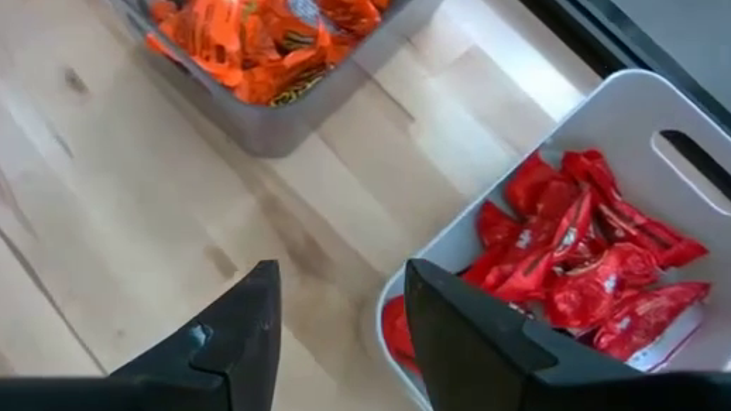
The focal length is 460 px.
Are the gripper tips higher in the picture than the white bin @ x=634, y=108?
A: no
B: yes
A
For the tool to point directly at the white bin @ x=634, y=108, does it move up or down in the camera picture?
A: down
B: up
B
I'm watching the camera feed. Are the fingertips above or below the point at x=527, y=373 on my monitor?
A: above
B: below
A
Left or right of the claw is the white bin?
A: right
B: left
A
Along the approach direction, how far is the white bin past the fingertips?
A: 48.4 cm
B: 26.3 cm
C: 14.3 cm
C
